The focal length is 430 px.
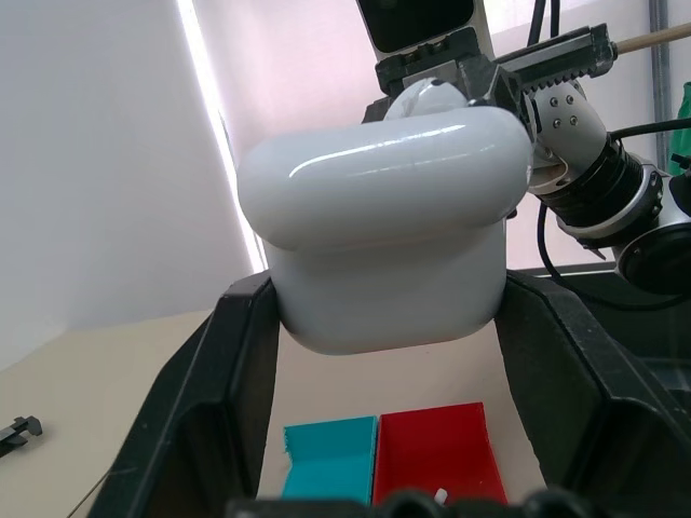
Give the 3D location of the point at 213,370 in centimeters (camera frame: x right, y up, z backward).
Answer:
(-2.0, -1.6, -6.4)

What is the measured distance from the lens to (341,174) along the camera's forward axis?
0.229 ft

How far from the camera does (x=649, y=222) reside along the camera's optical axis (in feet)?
0.899

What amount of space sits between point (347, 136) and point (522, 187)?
3.1 centimetres

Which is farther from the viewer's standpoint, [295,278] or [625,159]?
[625,159]

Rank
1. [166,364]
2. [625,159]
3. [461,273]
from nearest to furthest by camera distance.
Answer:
[166,364], [461,273], [625,159]

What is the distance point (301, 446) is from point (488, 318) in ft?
0.843

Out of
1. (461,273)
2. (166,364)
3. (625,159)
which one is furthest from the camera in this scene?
(625,159)

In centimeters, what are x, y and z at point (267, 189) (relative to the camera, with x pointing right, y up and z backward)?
(-1.3, 1.2, -7.0)

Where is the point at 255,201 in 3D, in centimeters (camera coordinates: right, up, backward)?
(-1.5, 1.0, -7.1)

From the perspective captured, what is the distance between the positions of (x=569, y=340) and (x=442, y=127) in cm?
4.0

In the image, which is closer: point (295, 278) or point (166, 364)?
point (166, 364)

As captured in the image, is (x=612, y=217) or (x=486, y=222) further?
(x=612, y=217)

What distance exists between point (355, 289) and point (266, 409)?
2.9 centimetres

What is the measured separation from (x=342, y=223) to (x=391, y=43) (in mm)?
120

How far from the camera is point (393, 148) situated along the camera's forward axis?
7.0cm

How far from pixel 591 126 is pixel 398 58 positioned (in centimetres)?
15.1

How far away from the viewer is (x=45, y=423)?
465 millimetres

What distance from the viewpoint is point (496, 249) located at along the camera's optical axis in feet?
0.275

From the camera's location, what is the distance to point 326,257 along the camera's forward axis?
0.084m

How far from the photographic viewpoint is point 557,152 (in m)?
0.251

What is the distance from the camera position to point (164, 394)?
6.2 cm

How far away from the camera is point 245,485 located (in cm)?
6.9
